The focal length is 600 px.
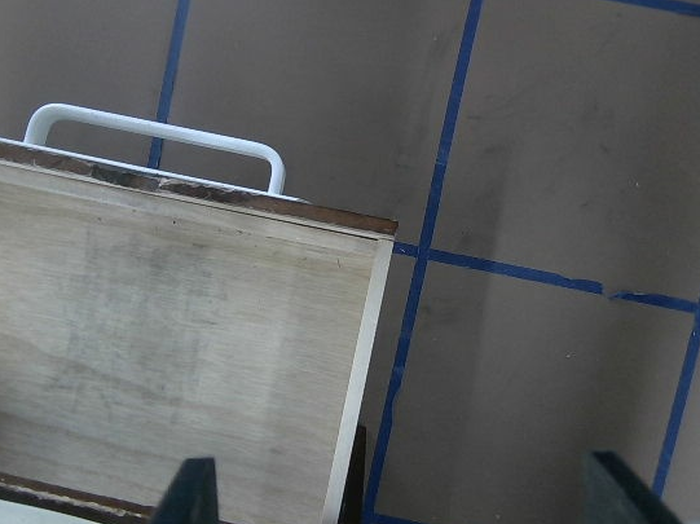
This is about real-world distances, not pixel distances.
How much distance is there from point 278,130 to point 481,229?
0.633 feet

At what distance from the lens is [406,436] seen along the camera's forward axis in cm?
52.5

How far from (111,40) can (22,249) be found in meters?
0.21

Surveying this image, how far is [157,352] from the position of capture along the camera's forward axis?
1.304 feet

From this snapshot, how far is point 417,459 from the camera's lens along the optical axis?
526 millimetres

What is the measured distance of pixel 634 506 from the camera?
11.9 cm

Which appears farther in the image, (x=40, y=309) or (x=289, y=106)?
(x=289, y=106)

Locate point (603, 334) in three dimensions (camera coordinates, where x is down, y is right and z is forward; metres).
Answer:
(0.061, 0.215, 0.507)

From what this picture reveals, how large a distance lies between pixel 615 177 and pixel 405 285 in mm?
197

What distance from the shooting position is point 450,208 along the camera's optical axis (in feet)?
1.66

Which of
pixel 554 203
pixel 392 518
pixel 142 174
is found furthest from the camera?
pixel 392 518

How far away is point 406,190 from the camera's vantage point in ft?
1.66

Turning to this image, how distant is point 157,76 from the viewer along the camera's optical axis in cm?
51.2

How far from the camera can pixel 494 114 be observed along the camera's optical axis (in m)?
0.50

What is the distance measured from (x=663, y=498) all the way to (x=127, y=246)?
1.585 ft

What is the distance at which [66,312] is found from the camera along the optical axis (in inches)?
15.78

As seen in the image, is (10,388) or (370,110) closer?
(10,388)

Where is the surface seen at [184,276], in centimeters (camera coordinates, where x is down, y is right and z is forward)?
(0.9, -11.0, 39.8)

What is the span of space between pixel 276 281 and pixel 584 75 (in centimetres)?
31.0

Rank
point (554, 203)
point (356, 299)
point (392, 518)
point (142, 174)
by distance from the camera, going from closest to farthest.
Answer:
1. point (142, 174)
2. point (356, 299)
3. point (554, 203)
4. point (392, 518)

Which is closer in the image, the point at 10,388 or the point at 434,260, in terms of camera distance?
the point at 10,388

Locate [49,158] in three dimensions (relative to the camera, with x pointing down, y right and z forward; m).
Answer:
(-0.059, -0.171, 0.341)

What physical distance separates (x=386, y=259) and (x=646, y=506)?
0.25 meters
